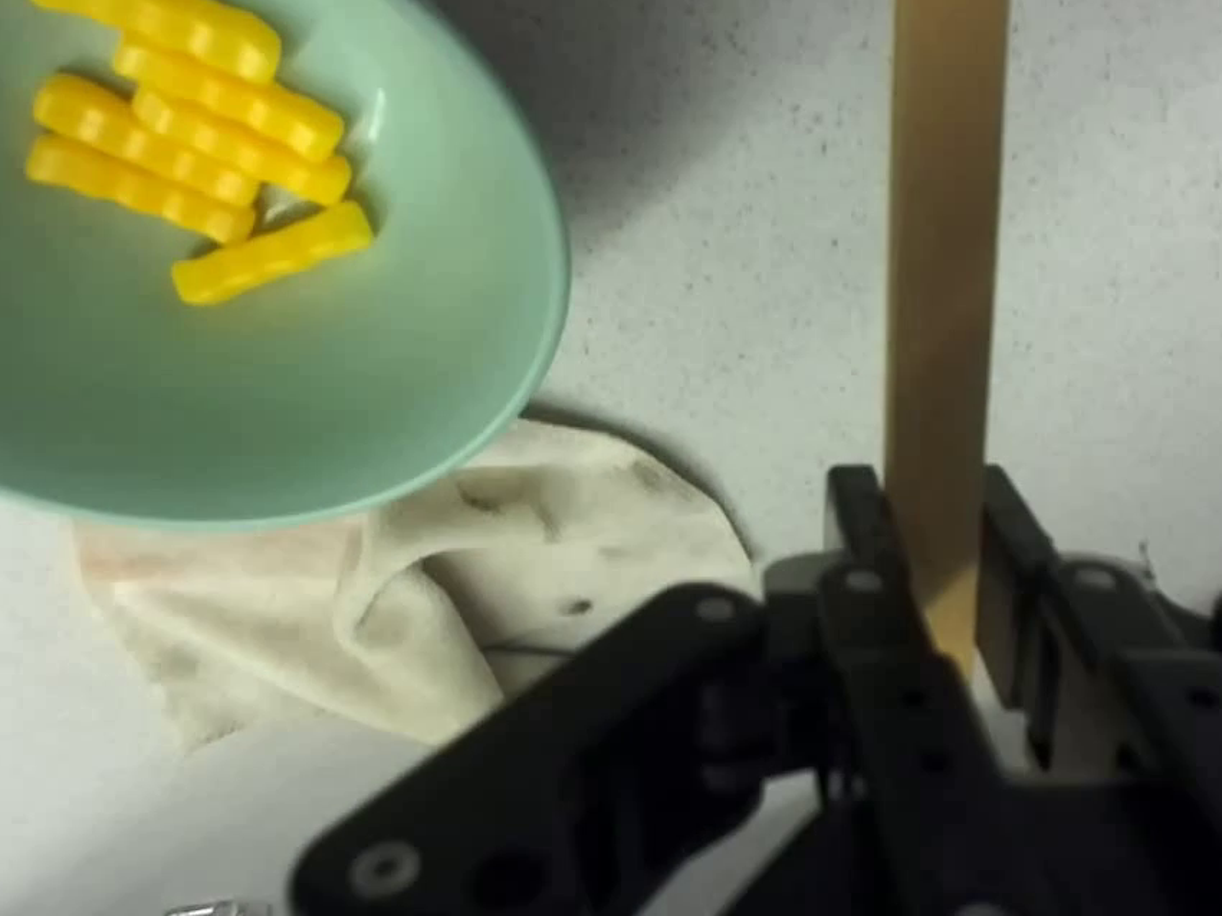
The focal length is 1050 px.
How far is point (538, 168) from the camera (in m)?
0.21
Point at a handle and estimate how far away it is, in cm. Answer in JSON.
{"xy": [951, 242], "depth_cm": 13.8}
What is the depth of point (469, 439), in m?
0.27
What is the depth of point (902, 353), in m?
0.14
